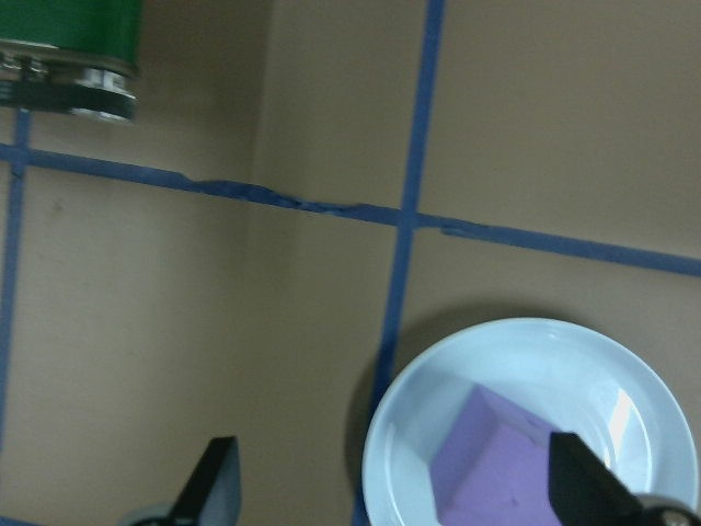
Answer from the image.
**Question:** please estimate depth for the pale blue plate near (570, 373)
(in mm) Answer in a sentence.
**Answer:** Looking through the camera, the pale blue plate near (570, 373) is about 298 mm away.

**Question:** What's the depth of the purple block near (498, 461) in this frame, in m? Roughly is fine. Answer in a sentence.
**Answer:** The purple block near (498, 461) lies at roughly 0.27 m from the camera.

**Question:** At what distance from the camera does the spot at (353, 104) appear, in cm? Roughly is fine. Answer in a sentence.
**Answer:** The spot at (353, 104) sits 30 cm from the camera.

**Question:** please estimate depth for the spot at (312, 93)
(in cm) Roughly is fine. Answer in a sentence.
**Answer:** Seen from the camera, the spot at (312, 93) lies at a depth of 30 cm.

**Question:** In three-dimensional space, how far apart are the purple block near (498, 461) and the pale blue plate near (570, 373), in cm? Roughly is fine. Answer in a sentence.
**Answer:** The direct distance between the purple block near (498, 461) and the pale blue plate near (570, 373) works out to 7 cm.

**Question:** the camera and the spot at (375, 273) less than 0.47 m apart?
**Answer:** yes

